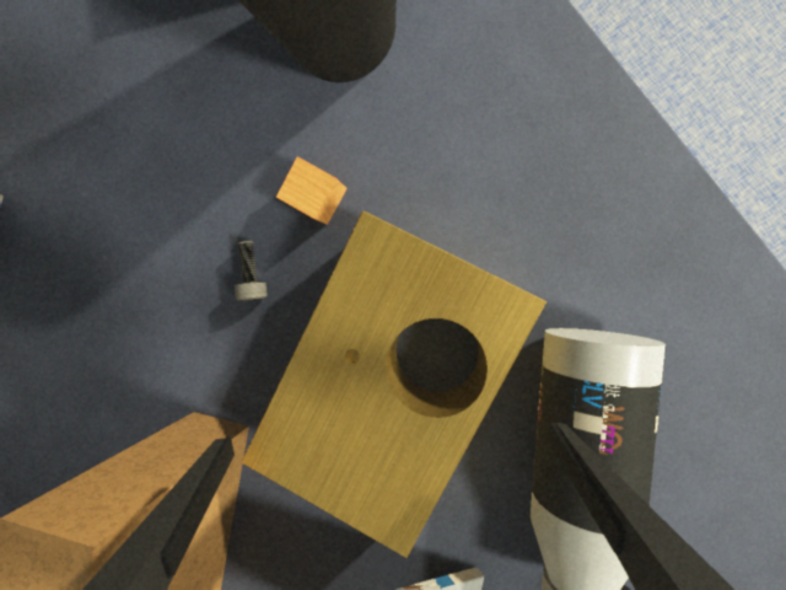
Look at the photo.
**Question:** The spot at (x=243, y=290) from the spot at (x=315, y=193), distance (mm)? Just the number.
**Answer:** 59

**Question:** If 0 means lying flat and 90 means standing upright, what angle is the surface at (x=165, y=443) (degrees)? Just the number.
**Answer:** 90

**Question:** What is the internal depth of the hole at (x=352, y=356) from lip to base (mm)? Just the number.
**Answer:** 3

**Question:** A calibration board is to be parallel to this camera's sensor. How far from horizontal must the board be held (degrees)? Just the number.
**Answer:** 7

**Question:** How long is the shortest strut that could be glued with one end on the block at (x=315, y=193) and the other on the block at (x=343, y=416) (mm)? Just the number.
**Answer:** 22

